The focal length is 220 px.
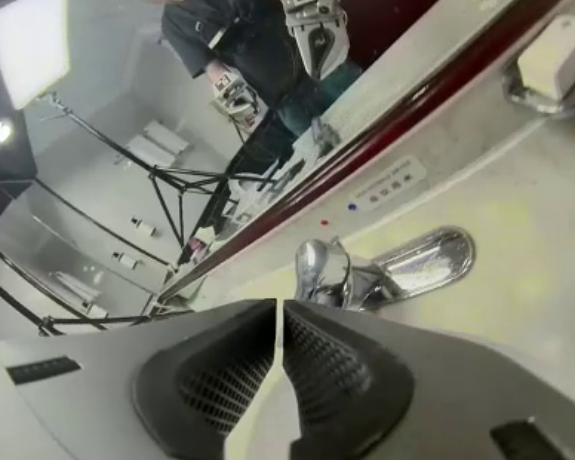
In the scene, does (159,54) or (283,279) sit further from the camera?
(159,54)

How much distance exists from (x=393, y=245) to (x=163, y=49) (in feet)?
6.55

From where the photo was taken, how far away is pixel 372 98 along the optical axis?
0.51m

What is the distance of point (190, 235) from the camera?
151.1 centimetres

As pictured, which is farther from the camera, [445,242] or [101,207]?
[101,207]

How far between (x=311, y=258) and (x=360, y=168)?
4.63 inches

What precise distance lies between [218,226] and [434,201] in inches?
45.58

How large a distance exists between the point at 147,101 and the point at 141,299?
5.352 feet

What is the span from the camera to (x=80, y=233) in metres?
1.07

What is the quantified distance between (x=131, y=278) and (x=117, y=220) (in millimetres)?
372

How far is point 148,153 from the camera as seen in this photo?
1424 millimetres

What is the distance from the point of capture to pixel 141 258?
128.2 centimetres

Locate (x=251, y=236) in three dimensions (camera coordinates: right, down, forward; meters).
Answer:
(-0.065, 0.013, 0.404)

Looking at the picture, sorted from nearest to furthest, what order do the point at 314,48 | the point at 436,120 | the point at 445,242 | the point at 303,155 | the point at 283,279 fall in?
the point at 436,120 → the point at 445,242 → the point at 314,48 → the point at 283,279 → the point at 303,155

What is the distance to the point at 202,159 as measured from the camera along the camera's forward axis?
1.78 m

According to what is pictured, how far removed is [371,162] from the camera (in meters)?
0.24

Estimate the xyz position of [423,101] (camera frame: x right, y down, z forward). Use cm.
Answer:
(13.3, -11.7, 17.4)

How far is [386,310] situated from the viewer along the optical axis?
25.5cm

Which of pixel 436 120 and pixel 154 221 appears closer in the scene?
pixel 436 120

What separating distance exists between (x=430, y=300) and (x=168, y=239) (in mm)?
1501

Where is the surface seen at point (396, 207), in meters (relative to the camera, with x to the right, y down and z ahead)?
(0.149, -0.028, 0.290)

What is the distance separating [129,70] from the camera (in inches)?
53.09

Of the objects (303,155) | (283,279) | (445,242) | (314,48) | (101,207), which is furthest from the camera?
(101,207)
